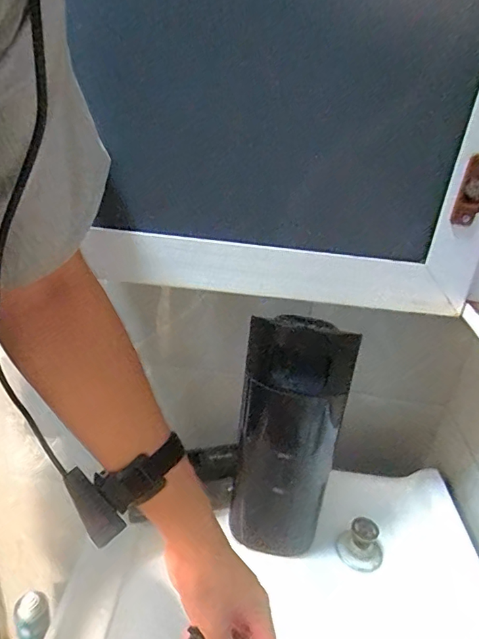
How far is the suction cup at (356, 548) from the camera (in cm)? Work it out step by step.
Edge pixels: (361, 516), (361, 572)
Real span ≈ 7.2 cm
Apparent span = 572 - 516 = 56 px
Focal length ≈ 460 px
Distance = focal length * real span / apparent span = 460 * 7.2 / 56 = 59.1 cm
